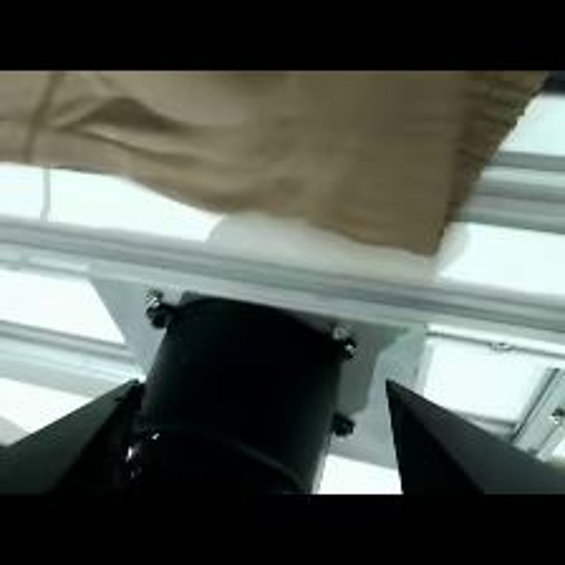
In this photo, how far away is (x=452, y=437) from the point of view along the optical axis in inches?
5.01

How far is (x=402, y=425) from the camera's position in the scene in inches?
5.97

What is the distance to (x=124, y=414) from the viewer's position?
0.151 metres

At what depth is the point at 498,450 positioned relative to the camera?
0.120 m

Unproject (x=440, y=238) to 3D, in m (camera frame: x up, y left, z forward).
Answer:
(0.038, -0.097, 0.288)

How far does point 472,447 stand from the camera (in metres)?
0.121

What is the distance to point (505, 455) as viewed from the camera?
0.118 metres

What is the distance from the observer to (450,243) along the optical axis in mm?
290

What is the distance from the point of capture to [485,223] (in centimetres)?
27.4

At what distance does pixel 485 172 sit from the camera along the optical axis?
25.1 cm
